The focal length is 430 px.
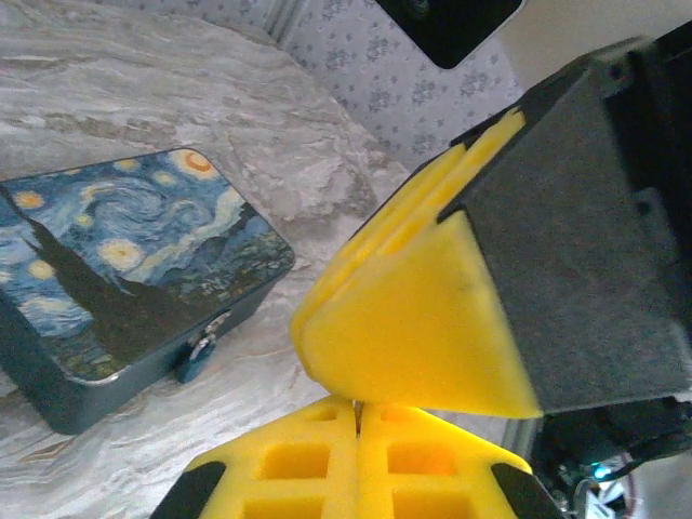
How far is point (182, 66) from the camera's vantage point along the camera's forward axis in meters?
0.540

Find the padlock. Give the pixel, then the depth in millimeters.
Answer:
(198, 355), 281 millimeters

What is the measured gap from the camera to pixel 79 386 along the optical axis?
0.194 meters

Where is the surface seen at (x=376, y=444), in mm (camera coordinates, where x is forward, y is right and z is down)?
(69, 5, 30)

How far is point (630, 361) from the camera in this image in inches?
2.37

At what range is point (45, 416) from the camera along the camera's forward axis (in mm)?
230

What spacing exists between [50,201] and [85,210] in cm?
1.8

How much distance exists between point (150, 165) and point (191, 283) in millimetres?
100

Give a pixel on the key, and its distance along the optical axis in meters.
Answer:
(356, 407), 0.082 meters

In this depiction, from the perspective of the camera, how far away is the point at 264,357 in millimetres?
344

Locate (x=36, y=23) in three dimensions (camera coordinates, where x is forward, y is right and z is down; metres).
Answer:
(0.436, -0.319, -0.245)

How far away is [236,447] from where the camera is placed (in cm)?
6.9

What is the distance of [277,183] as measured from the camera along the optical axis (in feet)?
1.647

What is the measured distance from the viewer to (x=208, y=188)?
31.9 cm

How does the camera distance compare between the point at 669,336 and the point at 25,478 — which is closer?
the point at 669,336

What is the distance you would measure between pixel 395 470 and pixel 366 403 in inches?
0.55

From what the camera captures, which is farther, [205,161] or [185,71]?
[185,71]

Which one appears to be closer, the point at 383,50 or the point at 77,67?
the point at 77,67
